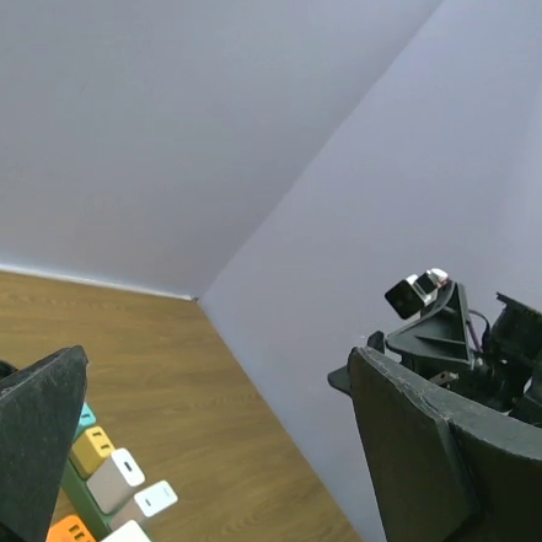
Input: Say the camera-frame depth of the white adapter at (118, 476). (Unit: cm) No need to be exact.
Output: 52 cm
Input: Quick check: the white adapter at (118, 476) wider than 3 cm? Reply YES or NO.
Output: YES
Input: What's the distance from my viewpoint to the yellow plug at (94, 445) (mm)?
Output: 539 mm
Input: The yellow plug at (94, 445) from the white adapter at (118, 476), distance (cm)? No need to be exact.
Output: 5 cm
